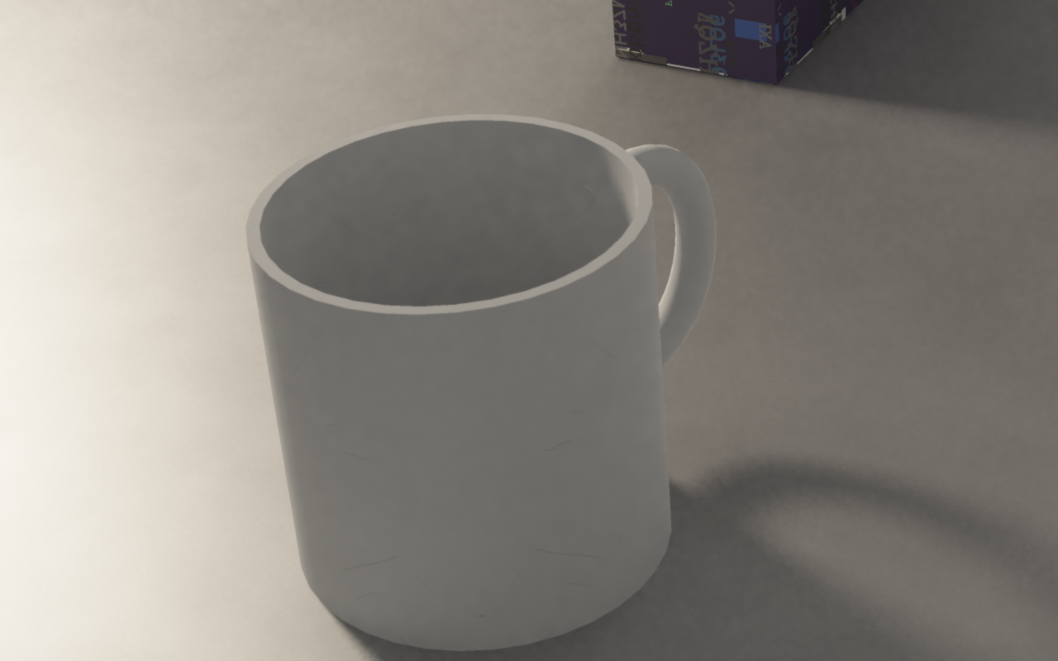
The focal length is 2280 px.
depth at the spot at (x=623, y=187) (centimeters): 50.4
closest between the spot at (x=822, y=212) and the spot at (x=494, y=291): spot at (x=494, y=291)
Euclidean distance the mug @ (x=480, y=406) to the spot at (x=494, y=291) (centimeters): 8.7
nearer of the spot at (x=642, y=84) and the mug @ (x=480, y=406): mug @ (x=480, y=406)
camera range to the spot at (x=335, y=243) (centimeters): 52.6
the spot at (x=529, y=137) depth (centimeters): 52.2
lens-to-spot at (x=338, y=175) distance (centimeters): 52.0
